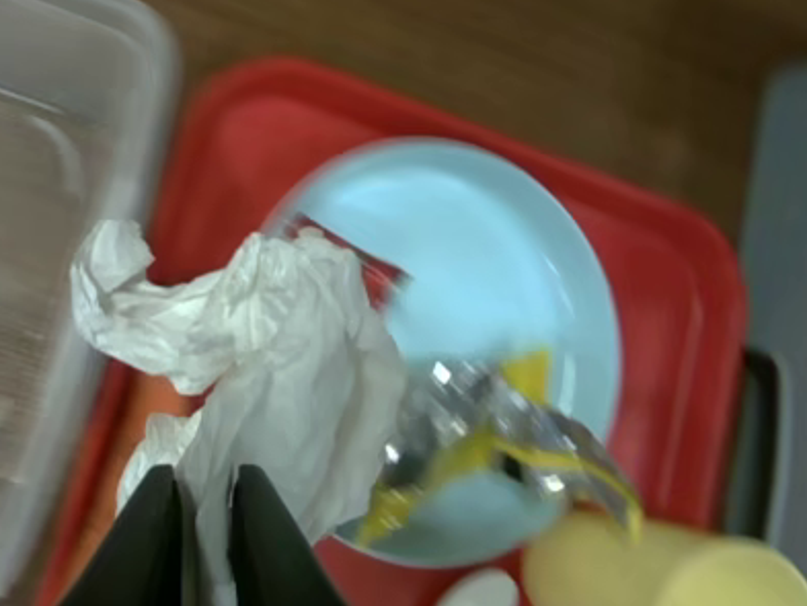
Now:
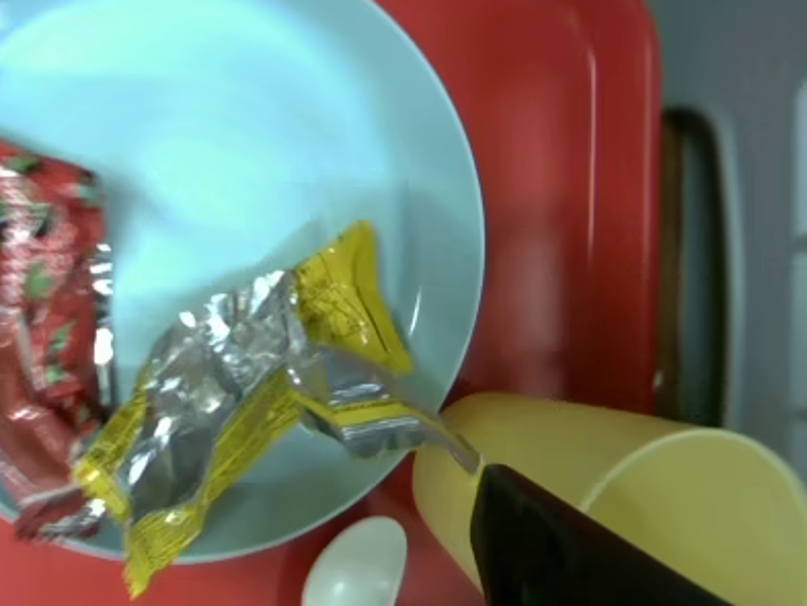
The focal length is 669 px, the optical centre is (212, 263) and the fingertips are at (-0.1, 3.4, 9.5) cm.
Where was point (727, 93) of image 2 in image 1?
[791, 350]
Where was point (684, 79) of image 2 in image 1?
[760, 333]
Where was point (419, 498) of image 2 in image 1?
[528, 576]
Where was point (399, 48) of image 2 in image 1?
[582, 250]
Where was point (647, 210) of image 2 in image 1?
[721, 413]
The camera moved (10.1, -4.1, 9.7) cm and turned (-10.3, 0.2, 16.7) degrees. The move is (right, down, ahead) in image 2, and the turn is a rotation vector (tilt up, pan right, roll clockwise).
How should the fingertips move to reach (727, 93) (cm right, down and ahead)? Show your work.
Match in image 1: (791, 350)
Lens distortion: too large to triangulate
Depth by eye ≈ 21.4 cm
Right of the camera ≈ 16.7 cm
Down from the camera ≈ -5.5 cm
From the fingertips = (right, down, depth) − fingertips = (16.7, -5.5, 21.4) − (-0.1, 3.4, 9.5) = (16.8, -8.9, 11.9) cm
Would closing now pinch that exact spot? no
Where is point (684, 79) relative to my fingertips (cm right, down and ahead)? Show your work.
Match in image 1: (760, 333)
Lens distortion: too large to triangulate
Depth by eye ≈ 22.7 cm
Right of the camera ≈ 16.3 cm
Down from the camera ≈ -6.3 cm
From the fingertips = (right, down, depth) − fingertips = (16.3, -6.3, 22.7) − (-0.1, 3.4, 9.5) = (16.4, -9.7, 13.2) cm
Would closing now pinch that exact spot? no
